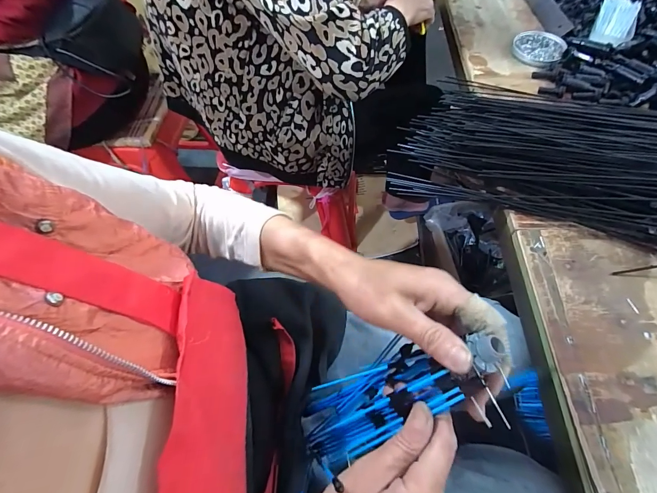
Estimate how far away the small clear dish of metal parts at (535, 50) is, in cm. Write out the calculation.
Edges: (511, 48), (566, 48)
True size ≈ 10.0 cm
Size in pixels = 566 - 511 = 55 px
Focal length ≈ 330 px
Depth = focal length * true size / size in pixels = 330 * 10.0 / 55 = 60.0 cm
